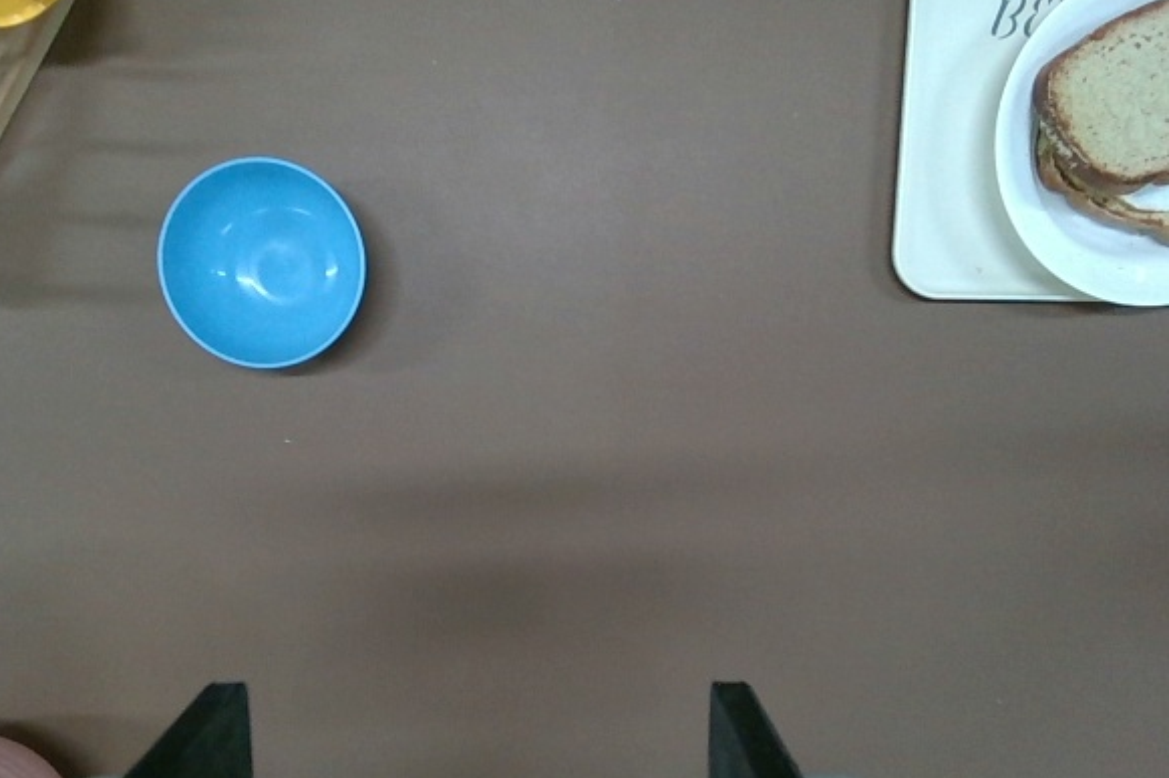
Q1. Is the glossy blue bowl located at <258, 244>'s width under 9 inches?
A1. Yes.

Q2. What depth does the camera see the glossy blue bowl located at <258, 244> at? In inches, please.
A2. Around 21.2 inches.

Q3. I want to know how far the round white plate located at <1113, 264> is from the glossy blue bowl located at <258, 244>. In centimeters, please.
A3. Around 59.4 centimeters.

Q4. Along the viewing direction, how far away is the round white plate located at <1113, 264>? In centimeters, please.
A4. Around 53.7 centimeters.

